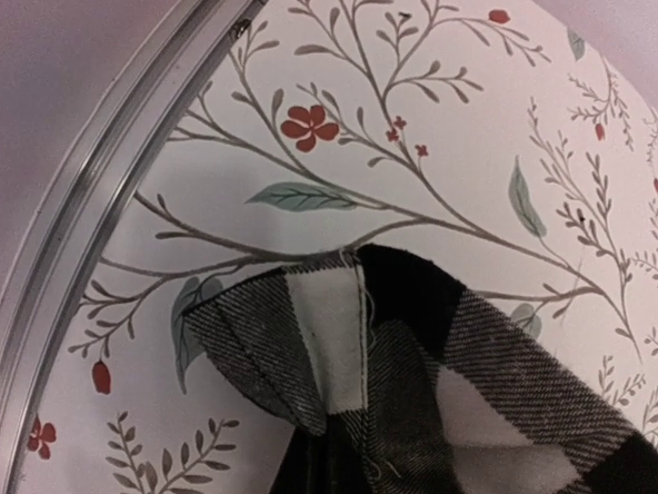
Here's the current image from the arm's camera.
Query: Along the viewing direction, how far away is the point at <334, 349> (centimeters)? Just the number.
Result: 9.9
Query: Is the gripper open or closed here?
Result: It looks closed.
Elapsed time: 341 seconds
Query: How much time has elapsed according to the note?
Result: 341 seconds
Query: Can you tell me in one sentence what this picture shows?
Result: A black and white checked piece of fabric lies over a white surface printed with branches, leaves and red flowers, with a metal rail along the left side.
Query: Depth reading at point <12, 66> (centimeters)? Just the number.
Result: 8.4
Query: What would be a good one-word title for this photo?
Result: Plaid
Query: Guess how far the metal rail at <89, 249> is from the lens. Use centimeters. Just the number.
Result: 10.5
